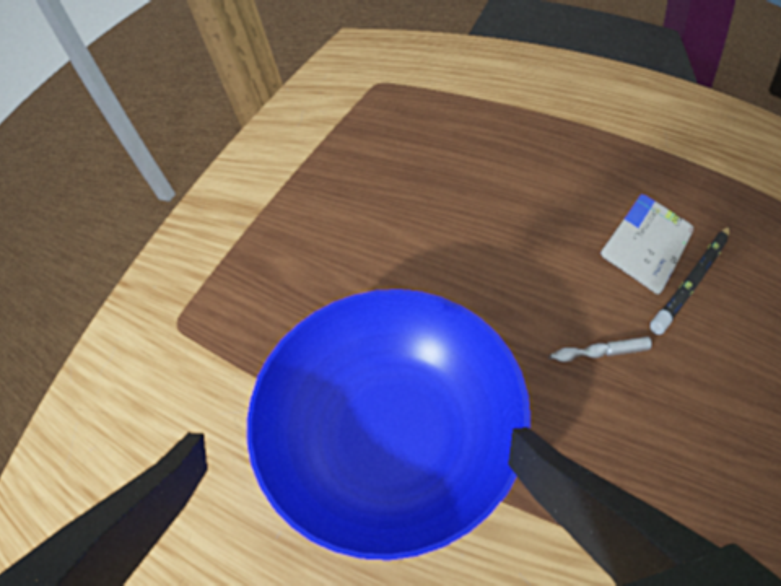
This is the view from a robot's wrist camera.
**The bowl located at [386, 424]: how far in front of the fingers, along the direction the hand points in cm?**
10.1

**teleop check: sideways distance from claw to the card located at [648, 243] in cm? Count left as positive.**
-22.8

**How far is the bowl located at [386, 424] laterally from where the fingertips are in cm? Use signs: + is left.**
-2.0

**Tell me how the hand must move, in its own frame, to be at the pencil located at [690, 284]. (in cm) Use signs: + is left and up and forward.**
(-24.0, 5.5, 10.0)

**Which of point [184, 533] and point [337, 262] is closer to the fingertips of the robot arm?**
point [184, 533]

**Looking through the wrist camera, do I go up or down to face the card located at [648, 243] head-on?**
up

